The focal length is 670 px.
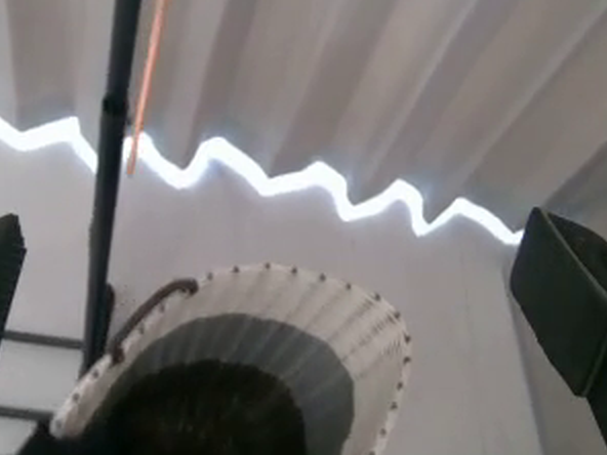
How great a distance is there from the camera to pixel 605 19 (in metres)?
1.118

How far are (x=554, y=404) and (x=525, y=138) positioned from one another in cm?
55.0

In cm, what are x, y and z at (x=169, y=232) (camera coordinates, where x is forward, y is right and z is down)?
(138.2, -28.5, 1.1)

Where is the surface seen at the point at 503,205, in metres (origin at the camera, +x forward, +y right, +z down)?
(1.529, 0.435, -0.046)

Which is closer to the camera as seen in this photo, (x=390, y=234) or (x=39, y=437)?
(x=39, y=437)

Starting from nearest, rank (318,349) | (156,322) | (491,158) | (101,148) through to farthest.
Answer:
(101,148) → (156,322) → (318,349) → (491,158)

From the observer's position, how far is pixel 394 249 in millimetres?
1543

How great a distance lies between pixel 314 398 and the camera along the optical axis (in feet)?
3.525

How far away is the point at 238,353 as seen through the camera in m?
1.073

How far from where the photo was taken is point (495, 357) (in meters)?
1.491

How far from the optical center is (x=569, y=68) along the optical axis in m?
1.203

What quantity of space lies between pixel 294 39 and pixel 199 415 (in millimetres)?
672

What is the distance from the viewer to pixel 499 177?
1452 millimetres

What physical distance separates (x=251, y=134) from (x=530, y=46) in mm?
530

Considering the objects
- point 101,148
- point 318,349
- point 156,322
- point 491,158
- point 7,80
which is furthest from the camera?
point 491,158

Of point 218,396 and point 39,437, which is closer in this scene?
point 39,437

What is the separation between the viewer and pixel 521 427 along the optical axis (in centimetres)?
142.1

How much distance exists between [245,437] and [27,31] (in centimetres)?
81.4

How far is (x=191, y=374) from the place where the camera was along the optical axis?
1091 mm

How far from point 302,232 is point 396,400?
0.699 meters

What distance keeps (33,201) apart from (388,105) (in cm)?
73.4

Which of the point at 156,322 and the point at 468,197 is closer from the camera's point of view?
the point at 156,322

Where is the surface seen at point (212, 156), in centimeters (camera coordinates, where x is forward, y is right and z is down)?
(145.9, -20.3, -15.6)
